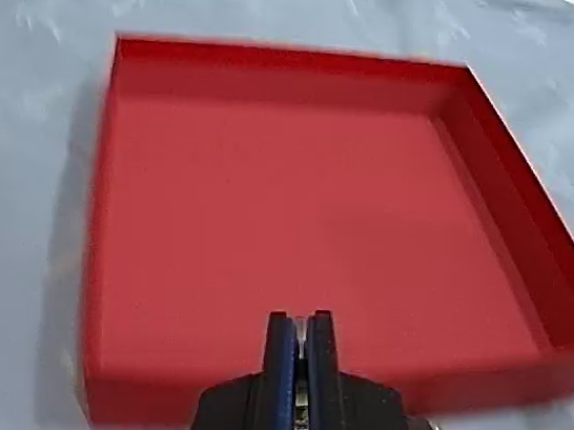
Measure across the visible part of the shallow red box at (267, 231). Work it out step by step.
Actual span ≈ 25.6 cm
Opposite edges: (88, 231), (567, 231)
Span in pixels = 567 − 88 = 479 px
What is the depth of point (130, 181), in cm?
35.9
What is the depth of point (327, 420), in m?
0.09
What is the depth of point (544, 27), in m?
0.57
